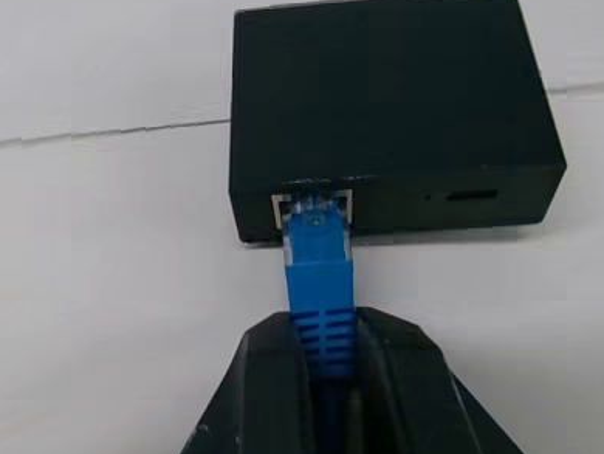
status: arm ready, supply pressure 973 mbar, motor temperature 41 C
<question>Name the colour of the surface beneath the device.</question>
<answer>White or very light grey</answer>
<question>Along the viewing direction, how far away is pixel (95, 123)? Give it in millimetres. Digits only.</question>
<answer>144</answer>
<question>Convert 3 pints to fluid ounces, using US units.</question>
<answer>48 US fluid ounces</answer>
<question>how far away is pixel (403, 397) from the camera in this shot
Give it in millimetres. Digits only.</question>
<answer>68</answer>
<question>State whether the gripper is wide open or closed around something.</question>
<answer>The gripper is closed around a blue cable connector.</answer>
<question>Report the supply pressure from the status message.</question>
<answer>The supply pressure is 973 mbar.</answer>
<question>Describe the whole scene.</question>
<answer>A black box-shaped device sits on a white surface that has a thin dark line running across it. A blue network-style cable connector is at a port on the front of the device, and dark gripper fingers hold the connector from the bottom of the view.</answer>
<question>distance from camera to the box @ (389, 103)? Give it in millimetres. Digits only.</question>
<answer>107</answer>
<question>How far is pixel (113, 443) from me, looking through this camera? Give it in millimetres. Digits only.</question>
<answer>98</answer>
